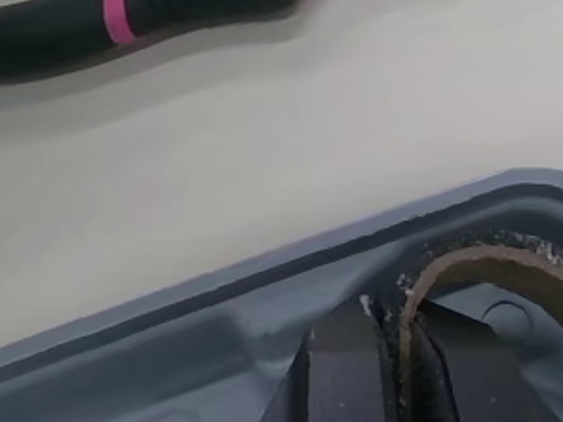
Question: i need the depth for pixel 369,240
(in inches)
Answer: ~4.4 in

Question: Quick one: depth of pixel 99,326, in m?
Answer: ~0.115 m

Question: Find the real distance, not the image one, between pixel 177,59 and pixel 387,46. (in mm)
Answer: ~45 mm

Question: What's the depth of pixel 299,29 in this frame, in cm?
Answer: ~16.1 cm

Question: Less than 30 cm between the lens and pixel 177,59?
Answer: Yes

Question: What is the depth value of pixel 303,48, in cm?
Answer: ~15.9 cm

